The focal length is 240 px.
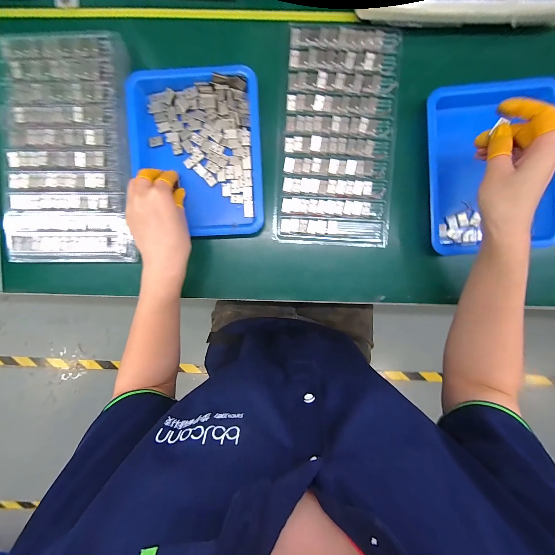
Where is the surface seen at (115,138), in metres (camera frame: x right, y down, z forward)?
(-0.219, -0.187, 0.323)

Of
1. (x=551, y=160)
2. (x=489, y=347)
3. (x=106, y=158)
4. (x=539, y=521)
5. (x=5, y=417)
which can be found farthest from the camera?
(x=5, y=417)

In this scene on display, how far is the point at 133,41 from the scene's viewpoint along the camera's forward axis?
0.335m

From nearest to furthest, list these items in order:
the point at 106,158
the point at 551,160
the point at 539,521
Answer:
the point at 539,521
the point at 551,160
the point at 106,158

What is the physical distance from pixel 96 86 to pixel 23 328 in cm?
132.6

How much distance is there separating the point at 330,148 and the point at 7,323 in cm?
161.9

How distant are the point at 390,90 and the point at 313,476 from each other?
445mm

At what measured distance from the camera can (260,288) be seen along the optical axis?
1.180 feet

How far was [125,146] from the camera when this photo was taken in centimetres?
32.3

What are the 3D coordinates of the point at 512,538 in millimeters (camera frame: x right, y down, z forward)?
(154, 170, 156)

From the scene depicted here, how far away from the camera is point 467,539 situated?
0.151m

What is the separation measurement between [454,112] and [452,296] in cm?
24.9

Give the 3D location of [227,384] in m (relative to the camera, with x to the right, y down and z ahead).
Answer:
(-0.054, 0.116, 0.258)

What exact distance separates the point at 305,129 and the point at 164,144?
0.653ft

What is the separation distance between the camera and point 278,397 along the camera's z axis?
22.7 centimetres

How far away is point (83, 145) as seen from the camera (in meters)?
0.319

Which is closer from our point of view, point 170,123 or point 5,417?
point 170,123

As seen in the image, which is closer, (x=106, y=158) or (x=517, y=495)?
(x=517, y=495)

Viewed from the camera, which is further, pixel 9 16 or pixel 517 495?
pixel 9 16

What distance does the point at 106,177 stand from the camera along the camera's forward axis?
0.324m

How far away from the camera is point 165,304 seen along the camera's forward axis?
0.296 metres

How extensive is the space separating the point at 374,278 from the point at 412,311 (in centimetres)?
84.3

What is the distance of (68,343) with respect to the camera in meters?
1.205
